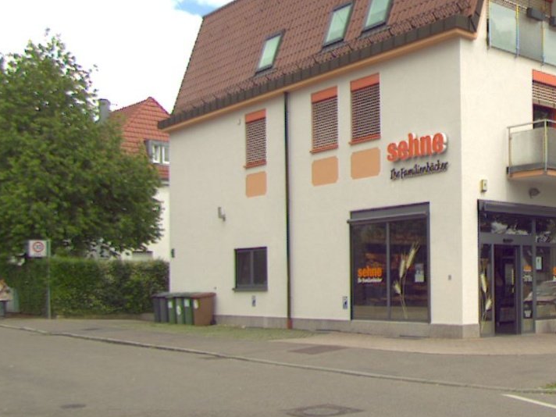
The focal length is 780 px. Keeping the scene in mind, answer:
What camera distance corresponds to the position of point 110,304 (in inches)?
1255

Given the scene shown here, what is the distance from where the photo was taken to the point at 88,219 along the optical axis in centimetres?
3247

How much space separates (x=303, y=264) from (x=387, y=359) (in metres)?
8.62

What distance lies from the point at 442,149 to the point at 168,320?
13253mm

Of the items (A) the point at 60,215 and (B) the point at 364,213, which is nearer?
(B) the point at 364,213

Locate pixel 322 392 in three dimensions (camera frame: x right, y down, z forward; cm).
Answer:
(60, 240, 1045)

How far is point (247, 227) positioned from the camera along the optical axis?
24.7m

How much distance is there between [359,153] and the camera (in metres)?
20.2

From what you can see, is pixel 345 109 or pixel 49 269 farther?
pixel 49 269

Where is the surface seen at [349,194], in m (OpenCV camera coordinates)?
(1.91, -0.36, 20.52)

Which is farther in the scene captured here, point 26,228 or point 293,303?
point 26,228

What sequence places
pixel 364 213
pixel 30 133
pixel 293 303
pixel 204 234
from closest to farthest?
pixel 364 213 → pixel 293 303 → pixel 204 234 → pixel 30 133

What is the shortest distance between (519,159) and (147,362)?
9.41 m

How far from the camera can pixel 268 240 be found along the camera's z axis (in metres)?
23.7

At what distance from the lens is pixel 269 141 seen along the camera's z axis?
23805 mm

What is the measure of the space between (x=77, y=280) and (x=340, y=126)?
14.5 metres

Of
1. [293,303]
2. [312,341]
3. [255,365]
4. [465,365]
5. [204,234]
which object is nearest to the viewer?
[465,365]

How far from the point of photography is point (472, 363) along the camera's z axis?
12.6 metres

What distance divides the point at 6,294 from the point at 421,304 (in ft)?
60.3

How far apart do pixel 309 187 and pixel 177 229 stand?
316 inches

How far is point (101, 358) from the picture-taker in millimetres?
16004

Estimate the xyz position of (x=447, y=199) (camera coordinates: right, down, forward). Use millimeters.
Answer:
(3863, -221, 17471)

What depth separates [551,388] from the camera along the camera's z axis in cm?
996
